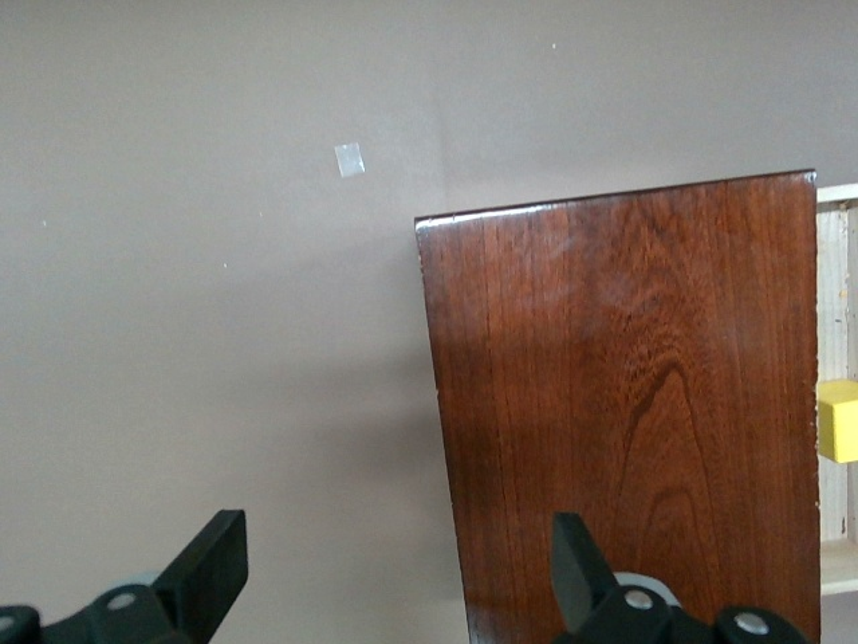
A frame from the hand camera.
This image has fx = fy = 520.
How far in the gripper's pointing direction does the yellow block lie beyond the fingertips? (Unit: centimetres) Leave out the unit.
24
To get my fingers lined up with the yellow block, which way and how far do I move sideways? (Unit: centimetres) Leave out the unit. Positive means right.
+33
